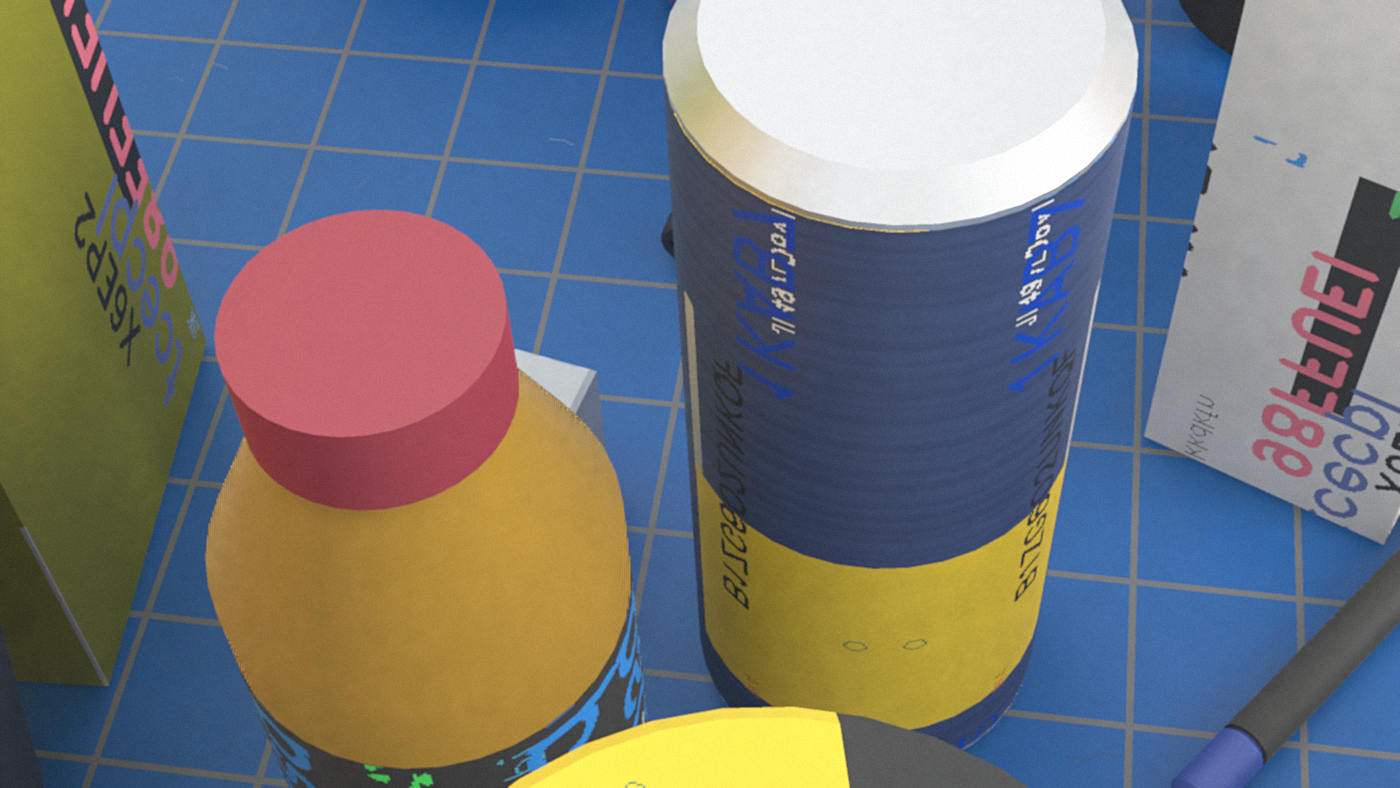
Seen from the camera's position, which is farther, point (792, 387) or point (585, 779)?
point (792, 387)

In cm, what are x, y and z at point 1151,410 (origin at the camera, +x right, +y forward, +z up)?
(7.6, 35.2, -0.3)

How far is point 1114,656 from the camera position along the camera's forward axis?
13.14 inches

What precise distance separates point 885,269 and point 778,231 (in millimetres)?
12

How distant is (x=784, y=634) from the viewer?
0.957 feet

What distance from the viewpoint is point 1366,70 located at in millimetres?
276

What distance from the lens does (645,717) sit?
28.0cm

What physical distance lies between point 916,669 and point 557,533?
80 millimetres

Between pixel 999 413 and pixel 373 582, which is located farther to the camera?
pixel 999 413

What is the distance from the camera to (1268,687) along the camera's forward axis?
32.2cm

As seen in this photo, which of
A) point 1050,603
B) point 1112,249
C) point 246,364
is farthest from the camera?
point 1112,249

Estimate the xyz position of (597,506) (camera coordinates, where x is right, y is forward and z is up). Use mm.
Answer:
(-12, 240, -13)

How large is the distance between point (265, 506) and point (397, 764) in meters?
0.04

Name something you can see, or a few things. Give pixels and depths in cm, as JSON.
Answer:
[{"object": "can", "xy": [886, 333], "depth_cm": 23.2}]

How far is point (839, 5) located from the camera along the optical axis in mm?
232

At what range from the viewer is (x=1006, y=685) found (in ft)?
1.03

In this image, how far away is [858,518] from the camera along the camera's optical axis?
0.861ft

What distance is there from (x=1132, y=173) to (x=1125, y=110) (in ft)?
0.57
